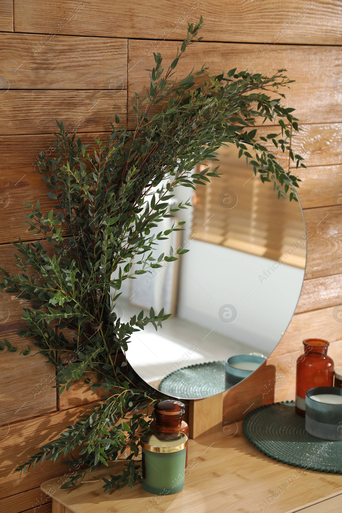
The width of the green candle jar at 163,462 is 7 cm.
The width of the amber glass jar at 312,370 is 7 cm.
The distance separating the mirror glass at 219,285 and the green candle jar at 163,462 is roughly 33 cm.
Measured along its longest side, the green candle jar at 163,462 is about 10 cm.
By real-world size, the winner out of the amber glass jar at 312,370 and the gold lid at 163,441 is the amber glass jar.
